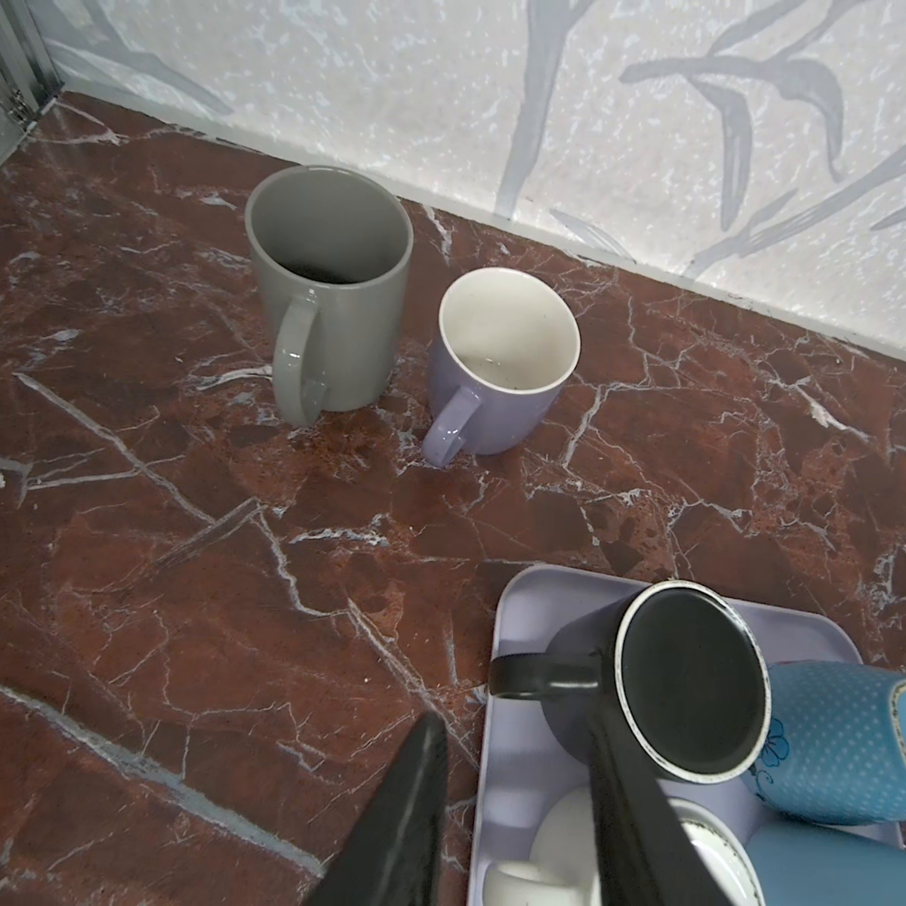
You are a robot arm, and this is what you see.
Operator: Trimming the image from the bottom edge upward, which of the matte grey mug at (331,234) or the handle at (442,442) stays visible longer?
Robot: the matte grey mug
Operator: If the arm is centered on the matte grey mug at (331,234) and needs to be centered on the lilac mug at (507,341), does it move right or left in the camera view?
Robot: right
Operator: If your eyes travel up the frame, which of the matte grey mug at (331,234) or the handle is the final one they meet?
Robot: the matte grey mug
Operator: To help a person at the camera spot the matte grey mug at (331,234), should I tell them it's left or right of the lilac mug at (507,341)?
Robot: left
